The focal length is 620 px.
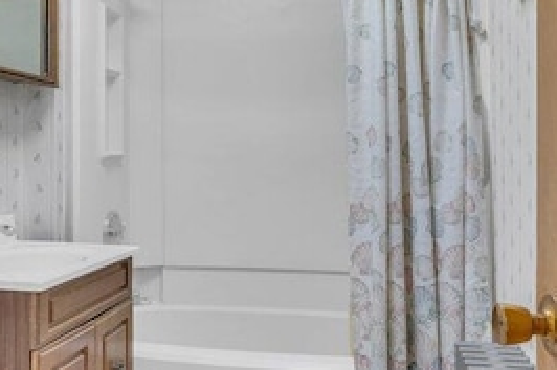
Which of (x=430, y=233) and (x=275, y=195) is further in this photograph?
(x=275, y=195)

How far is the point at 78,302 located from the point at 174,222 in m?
1.39

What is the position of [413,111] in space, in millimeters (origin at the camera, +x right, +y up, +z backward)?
(464, 262, -2187)

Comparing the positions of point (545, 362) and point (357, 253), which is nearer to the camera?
point (545, 362)

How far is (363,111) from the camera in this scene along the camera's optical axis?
2198 millimetres

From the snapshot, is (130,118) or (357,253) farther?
(130,118)

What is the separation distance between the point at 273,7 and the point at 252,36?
0.59 feet

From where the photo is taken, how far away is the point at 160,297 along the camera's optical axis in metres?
3.14

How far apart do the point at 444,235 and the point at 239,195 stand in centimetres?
123

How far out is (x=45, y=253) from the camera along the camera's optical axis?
2.02 meters

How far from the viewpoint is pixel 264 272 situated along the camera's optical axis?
10.2ft

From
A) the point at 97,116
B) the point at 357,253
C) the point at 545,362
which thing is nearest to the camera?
the point at 545,362

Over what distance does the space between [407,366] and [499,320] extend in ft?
5.17

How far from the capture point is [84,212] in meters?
2.53

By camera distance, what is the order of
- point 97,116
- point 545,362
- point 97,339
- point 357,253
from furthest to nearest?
point 97,116 → point 357,253 → point 97,339 → point 545,362

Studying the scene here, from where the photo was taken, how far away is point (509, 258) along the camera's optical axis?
198cm

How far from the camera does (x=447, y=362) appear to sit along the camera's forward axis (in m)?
2.19

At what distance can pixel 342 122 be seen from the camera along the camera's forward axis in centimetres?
302

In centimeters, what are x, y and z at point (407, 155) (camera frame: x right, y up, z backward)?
(45, 11, -222)

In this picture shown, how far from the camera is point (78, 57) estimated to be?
8.17ft

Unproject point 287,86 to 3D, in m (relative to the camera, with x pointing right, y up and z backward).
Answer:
(0.04, 0.50, -3.06)

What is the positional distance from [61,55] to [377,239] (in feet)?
4.73

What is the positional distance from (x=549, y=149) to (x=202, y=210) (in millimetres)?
2522
